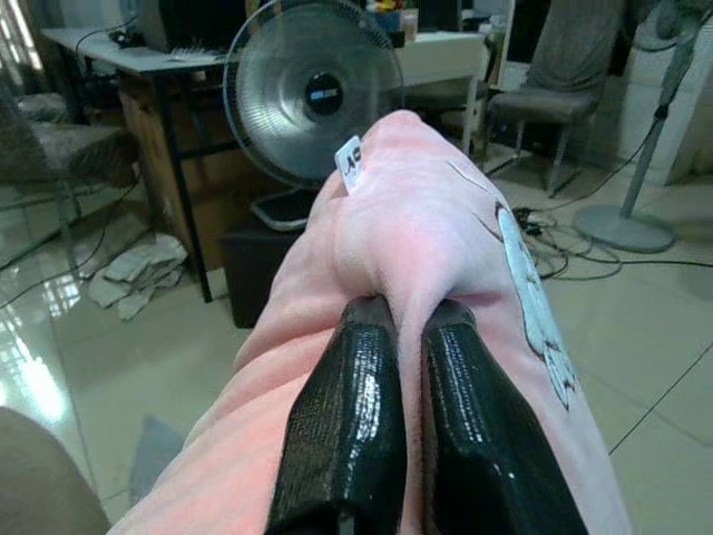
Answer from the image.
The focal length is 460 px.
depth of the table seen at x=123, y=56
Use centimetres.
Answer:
roughly 118.1 cm
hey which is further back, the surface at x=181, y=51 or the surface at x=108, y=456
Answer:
the surface at x=181, y=51
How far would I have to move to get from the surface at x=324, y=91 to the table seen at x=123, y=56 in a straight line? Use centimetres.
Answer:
roughly 58.3 cm
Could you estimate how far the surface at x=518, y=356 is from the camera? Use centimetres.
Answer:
roughly 11.7 cm
